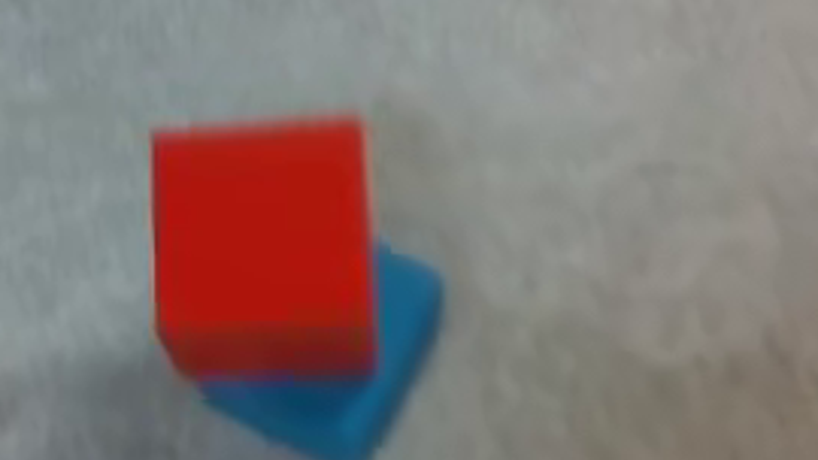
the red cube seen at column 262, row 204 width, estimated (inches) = 1.5
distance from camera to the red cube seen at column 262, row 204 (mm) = 324
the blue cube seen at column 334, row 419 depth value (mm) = 350
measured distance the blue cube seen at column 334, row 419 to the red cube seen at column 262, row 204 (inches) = 2.0
